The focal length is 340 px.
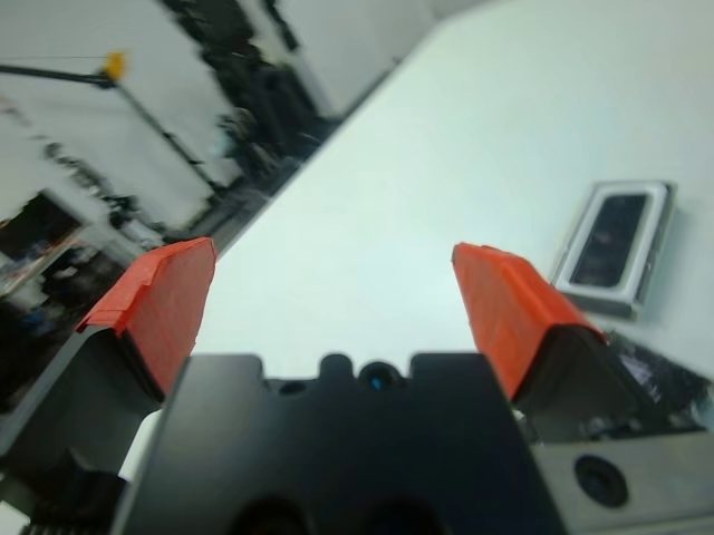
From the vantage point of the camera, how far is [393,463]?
44 mm

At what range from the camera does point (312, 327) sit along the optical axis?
370mm

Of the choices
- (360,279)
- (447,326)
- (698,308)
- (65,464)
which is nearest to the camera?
(65,464)

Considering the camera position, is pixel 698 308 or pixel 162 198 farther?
pixel 162 198

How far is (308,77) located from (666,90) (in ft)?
9.443

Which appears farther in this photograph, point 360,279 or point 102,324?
point 360,279

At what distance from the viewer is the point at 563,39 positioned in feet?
1.572

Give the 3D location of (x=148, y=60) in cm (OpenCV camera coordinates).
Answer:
(-152.7, -179.7, 271.9)

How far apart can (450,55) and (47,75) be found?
313.0cm

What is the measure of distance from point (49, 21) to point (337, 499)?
11.975 ft

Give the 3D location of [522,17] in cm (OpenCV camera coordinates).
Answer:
(35.0, -49.2, 61.6)

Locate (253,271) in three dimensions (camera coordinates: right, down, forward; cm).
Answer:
(-13.4, -1.5, 54.9)

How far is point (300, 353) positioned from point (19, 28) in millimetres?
3497

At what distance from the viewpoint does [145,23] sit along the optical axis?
8.602ft

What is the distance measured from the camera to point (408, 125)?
0.578 meters

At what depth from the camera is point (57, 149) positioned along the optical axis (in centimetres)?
263.6

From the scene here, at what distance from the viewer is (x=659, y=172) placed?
257 mm

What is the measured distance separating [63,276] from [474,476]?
3.888 meters

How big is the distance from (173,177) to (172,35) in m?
1.144

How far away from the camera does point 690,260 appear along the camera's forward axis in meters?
0.207

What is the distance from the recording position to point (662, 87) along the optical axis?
313mm

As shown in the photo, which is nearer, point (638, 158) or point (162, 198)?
point (638, 158)

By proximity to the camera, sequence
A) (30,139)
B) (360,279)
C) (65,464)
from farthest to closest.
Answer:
1. (30,139)
2. (360,279)
3. (65,464)
